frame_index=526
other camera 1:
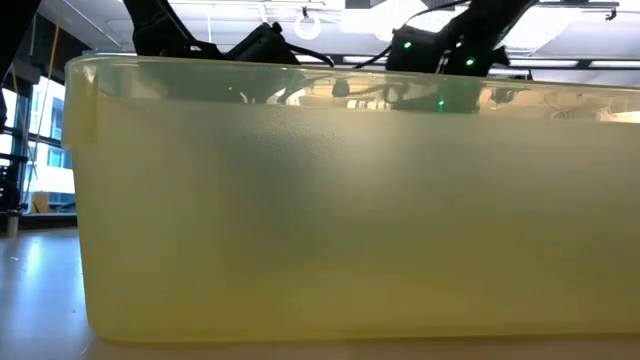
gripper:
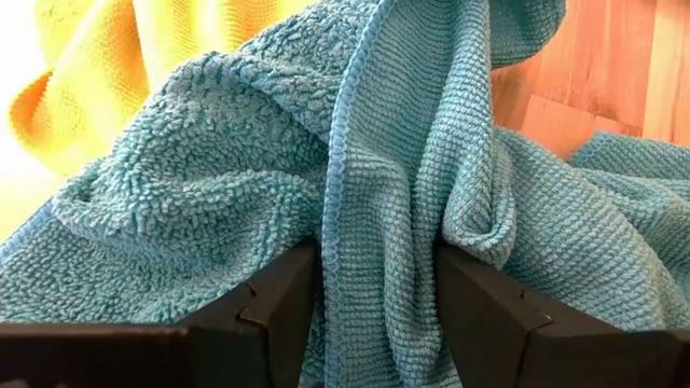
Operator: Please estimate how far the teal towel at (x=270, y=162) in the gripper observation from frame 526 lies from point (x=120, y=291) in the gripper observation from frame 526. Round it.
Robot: ~6 cm
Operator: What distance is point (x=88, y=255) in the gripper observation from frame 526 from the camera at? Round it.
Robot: ~10 cm
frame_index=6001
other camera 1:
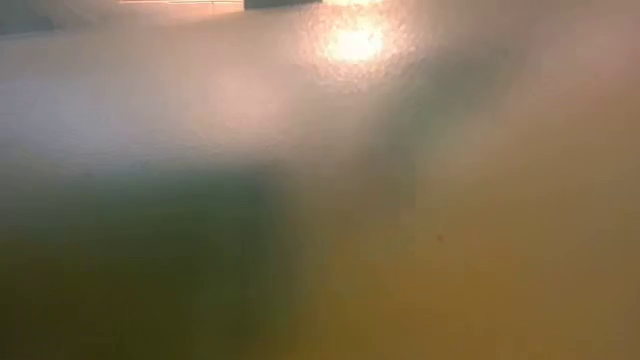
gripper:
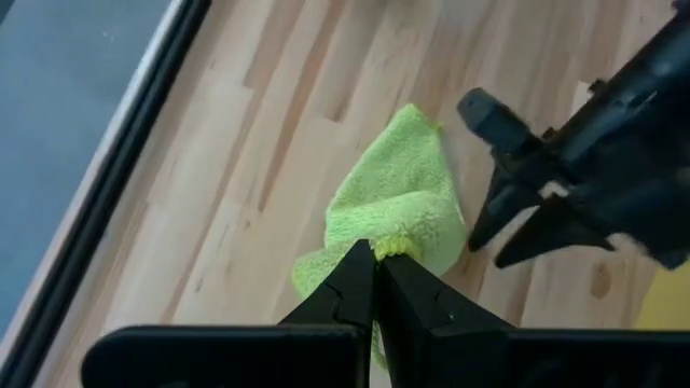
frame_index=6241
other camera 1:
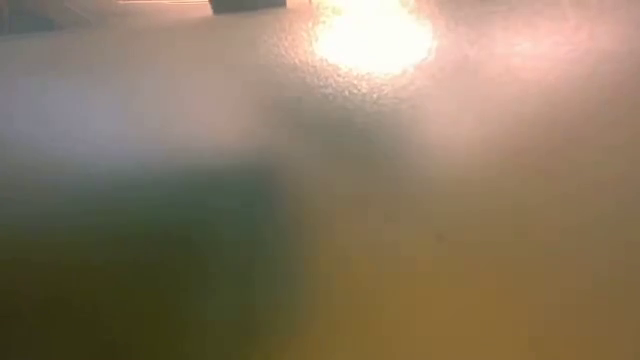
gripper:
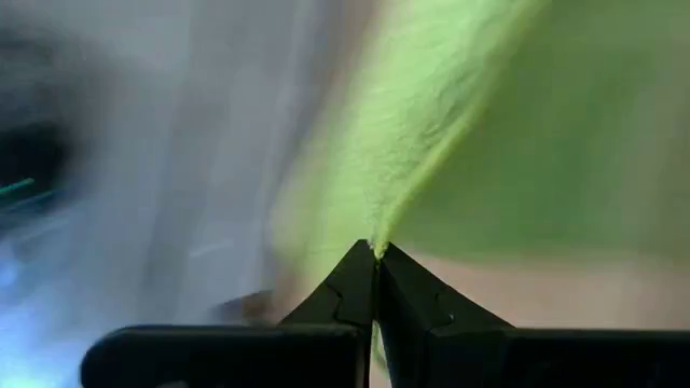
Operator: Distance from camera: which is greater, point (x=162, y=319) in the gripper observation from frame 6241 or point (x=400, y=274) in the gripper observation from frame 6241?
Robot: point (x=162, y=319) in the gripper observation from frame 6241
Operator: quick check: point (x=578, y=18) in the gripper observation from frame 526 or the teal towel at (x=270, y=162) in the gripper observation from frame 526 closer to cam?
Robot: the teal towel at (x=270, y=162) in the gripper observation from frame 526
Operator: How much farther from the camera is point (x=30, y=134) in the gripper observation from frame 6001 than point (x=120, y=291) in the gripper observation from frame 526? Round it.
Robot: 118 cm
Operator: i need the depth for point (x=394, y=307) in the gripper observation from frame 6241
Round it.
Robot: ~8 cm
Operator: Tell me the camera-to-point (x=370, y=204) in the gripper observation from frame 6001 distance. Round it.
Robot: ~32 cm
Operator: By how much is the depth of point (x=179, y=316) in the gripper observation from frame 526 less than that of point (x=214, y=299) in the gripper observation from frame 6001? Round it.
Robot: 23 cm
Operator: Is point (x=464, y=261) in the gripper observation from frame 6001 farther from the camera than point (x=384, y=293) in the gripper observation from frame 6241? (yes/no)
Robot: yes
